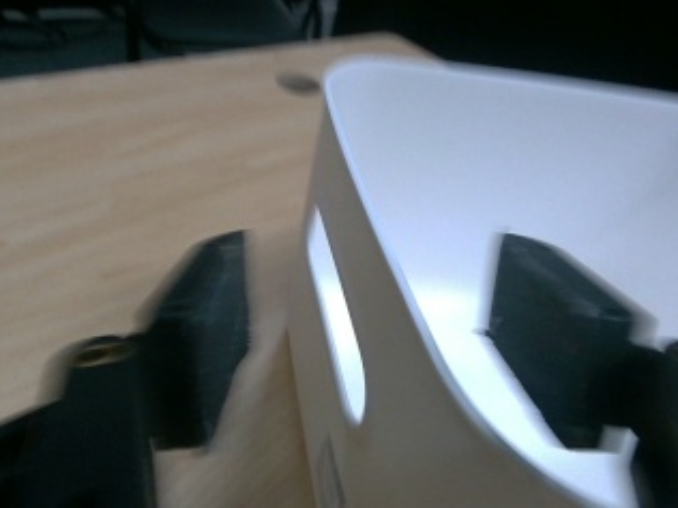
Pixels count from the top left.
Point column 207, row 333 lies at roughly seven centimetres from the camera.
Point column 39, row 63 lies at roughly one hundred fifty-seven centimetres from the camera.
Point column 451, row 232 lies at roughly twenty-seven centimetres from the camera.
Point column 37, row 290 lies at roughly twenty-five centimetres from the camera.
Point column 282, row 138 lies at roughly forty-two centimetres from the camera.
